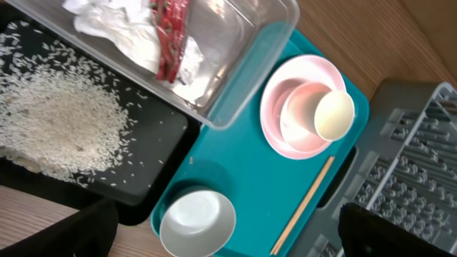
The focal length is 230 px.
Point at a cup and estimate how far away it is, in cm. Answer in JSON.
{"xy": [321, 109], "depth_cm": 33.9}
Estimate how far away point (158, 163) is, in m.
0.37
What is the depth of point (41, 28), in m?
0.28
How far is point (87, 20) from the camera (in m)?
0.26
